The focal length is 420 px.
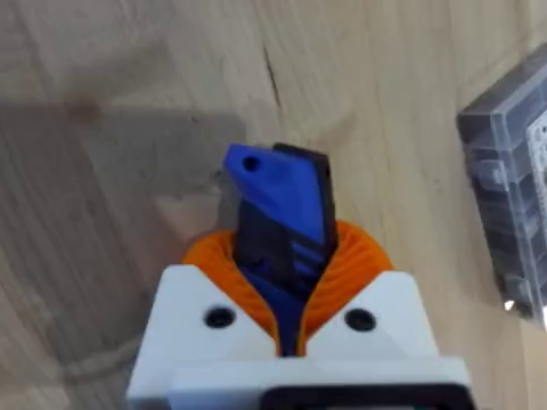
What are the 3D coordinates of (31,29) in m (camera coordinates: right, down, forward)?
(-0.082, -0.059, 0.140)

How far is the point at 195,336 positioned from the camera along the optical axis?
12.7 centimetres

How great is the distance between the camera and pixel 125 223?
0.559 feet

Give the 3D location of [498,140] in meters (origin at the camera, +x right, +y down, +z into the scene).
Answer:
(0.140, -0.040, 0.258)

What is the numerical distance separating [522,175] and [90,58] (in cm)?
25.9

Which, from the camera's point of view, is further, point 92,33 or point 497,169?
point 497,169

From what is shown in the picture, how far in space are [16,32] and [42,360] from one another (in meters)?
0.121

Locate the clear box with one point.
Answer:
(545, 183)

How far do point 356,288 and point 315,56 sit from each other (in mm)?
118

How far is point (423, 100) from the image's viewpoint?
253 millimetres

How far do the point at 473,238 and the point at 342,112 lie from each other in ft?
0.543

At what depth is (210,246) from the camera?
17.0 cm

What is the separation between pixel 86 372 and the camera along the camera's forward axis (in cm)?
17.4

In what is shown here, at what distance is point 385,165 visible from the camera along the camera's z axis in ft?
0.808

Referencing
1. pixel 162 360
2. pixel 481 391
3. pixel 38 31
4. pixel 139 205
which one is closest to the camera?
pixel 162 360

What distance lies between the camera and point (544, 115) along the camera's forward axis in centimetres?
26.4

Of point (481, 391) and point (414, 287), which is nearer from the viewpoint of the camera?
point (414, 287)

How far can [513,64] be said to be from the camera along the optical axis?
29.7cm
